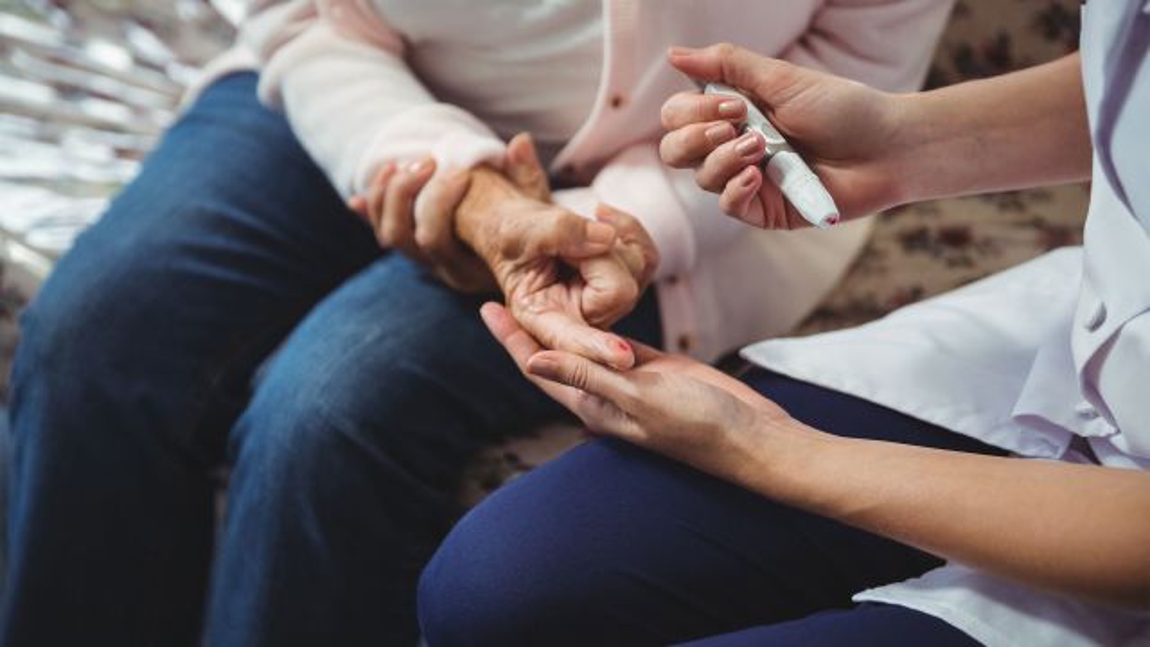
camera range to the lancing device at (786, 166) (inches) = 33.0
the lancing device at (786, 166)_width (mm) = 19
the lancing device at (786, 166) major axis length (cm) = 9.2
